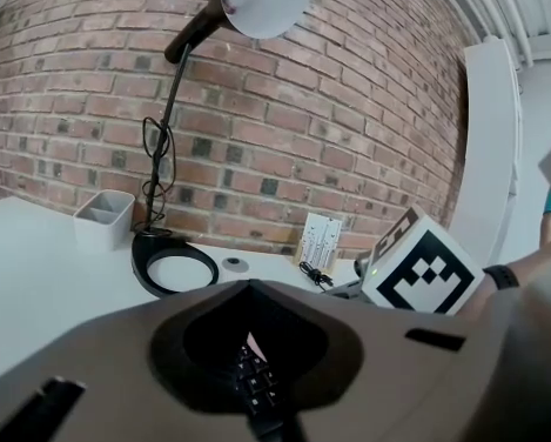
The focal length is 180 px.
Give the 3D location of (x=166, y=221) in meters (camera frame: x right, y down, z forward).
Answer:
(-0.264, 0.007, 0.382)

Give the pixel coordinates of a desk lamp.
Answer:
[221, 1]

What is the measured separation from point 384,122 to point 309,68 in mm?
301

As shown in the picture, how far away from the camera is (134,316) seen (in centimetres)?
5.6

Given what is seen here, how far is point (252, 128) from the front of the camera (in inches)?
14.62

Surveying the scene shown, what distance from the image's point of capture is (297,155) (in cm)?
43.0

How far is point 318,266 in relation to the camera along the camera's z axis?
1.495 ft

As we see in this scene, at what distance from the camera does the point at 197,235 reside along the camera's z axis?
41.9 cm

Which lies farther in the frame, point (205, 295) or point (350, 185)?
point (350, 185)

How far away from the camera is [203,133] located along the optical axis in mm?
341

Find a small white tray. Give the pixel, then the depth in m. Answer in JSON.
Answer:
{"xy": [103, 215], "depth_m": 0.269}

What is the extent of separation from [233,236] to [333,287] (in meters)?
0.265

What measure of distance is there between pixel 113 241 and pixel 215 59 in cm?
45.3

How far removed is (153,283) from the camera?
228 mm

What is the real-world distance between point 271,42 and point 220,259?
21.17 inches

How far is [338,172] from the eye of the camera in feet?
1.591

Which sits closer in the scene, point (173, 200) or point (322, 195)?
point (173, 200)

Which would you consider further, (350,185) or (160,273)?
(350,185)

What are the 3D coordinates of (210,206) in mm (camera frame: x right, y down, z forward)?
(-155, -33, 405)
